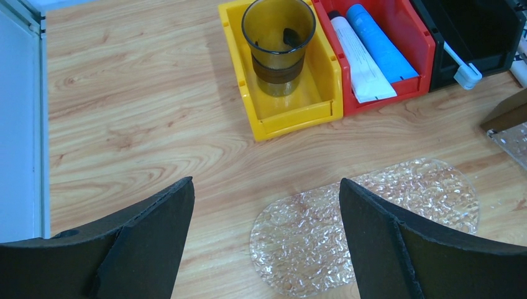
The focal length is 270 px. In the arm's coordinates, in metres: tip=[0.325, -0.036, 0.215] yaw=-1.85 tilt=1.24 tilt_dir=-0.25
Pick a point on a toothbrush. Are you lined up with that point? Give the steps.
Toothbrush: at (462, 68)
Where the gripper would land, going straight down: (276, 220)
Error right in the image ≈ 0.238 m
Error up in the image ≈ 0.183 m
Image right, in the arm's axes = (cos(yaw), sin(yaw)) = (cos(-1.85), sin(-1.85)) = (-0.276, -0.961)
Image up, in the arm's axes = (-sin(yaw), cos(yaw)) = (0.961, -0.276)
Move = error right × image right + error up × image up = 0.238 × (-0.276, -0.961) + 0.183 × (0.961, -0.276) = (0.110, -0.279) m
Goal = tip + move = (0.325, -0.036) + (0.110, -0.279) = (0.435, -0.315) m
Length of the move = √(0.110² + (-0.279)²) = 0.300 m
Lined up (within 0.02 m)? 0.300 ≥ 0.02, so no
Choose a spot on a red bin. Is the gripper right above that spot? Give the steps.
Red bin: at (416, 37)
Where the gripper would land, going straight down: (276, 220)
Error right in the image ≈ 0.179 m
Error up in the image ≈ 0.219 m
Image right, in the arm's axes = (cos(yaw), sin(yaw)) = (cos(-1.85), sin(-1.85)) = (-0.276, -0.961)
Image up, in the arm's axes = (-sin(yaw), cos(yaw)) = (0.961, -0.276)
Move = error right × image right + error up × image up = 0.179 × (-0.276, -0.961) + 0.219 × (0.961, -0.276) = (0.161, -0.232) m
Goal = tip + move = (0.325, -0.036) + (0.161, -0.232) = (0.486, -0.268) m
Length of the move = √(0.161² + (-0.232)²) = 0.282 m
Lined up (within 0.02 m)? 0.282 ≥ 0.02, so no
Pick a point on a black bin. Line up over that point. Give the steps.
Black bin: at (491, 32)
Where the gripper would land, going straight down: (276, 220)
Error right in the image ≈ 0.296 m
Error up in the image ≈ 0.248 m
Image right, in the arm's axes = (cos(yaw), sin(yaw)) = (cos(-1.85), sin(-1.85)) = (-0.276, -0.961)
Image up, in the arm's axes = (-sin(yaw), cos(yaw)) = (0.961, -0.276)
Move = error right × image right + error up × image up = 0.296 × (-0.276, -0.961) + 0.248 × (0.961, -0.276) = (0.157, -0.353) m
Goal = tip + move = (0.325, -0.036) + (0.157, -0.353) = (0.482, -0.389) m
Length of the move = √(0.157² + (-0.353)²) = 0.386 m
Lined up before moving (within 0.02 m)? 0.386 ≥ 0.02, so no
